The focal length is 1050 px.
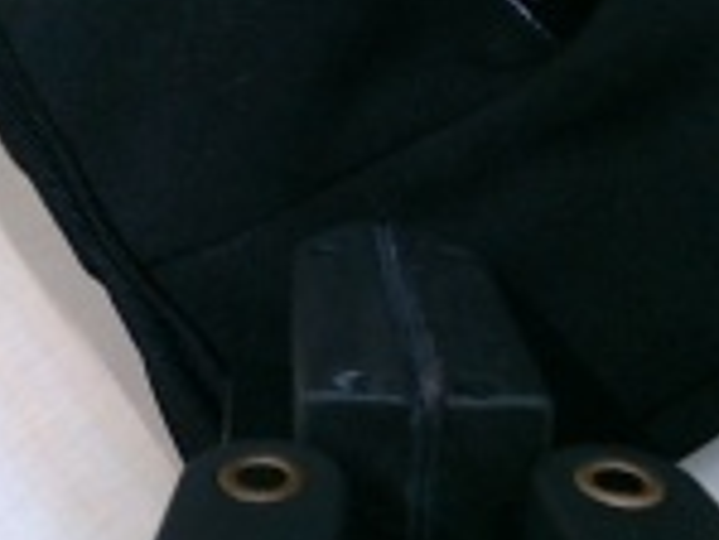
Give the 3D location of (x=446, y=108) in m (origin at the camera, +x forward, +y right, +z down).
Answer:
(0.109, 0.009, -0.017)

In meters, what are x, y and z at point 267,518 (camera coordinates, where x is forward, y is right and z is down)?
(0.065, -0.006, 0.015)

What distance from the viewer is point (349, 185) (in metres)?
0.106

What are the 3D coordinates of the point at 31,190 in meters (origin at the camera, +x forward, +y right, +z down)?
(0.112, -0.036, -0.009)

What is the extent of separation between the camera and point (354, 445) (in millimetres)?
74

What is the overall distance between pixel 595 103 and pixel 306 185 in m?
0.030

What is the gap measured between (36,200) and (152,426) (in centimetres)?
2.8

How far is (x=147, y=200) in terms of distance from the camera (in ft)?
0.346

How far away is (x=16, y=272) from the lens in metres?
0.120

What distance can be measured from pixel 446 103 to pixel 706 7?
0.030 m

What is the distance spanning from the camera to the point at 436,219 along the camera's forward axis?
0.104 meters

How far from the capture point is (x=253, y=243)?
0.103 meters

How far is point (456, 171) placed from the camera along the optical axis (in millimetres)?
106

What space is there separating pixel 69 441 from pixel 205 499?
5.4 centimetres

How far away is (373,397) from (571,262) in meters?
0.035

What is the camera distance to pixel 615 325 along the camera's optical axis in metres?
0.099

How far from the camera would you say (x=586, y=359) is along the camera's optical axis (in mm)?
98
